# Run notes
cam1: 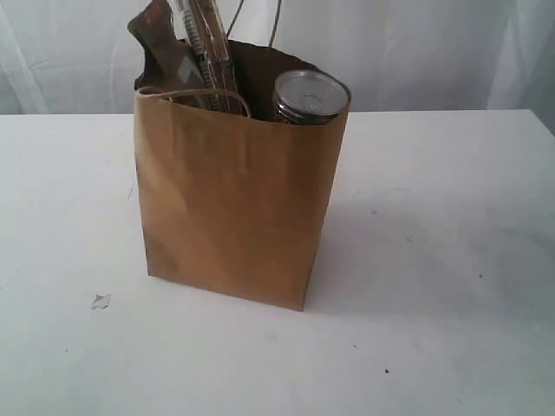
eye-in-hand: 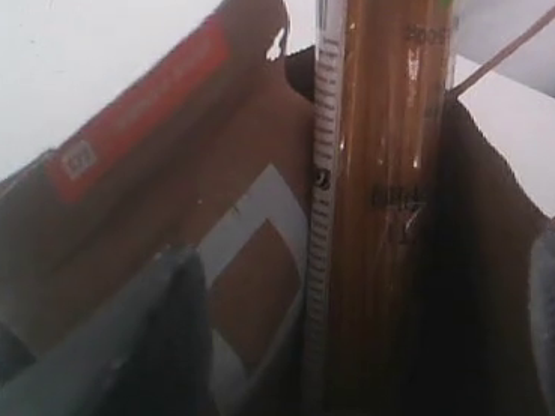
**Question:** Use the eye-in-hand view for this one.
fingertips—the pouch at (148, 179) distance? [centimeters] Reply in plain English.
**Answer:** Around 10.3 centimeters to the pouch at (148, 179).

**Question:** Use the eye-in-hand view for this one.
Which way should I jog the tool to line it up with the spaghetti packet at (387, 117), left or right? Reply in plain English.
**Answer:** From what I can see, right.

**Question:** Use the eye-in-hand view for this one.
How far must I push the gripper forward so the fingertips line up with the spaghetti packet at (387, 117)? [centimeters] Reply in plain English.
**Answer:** I'd say 13.5 centimeters.

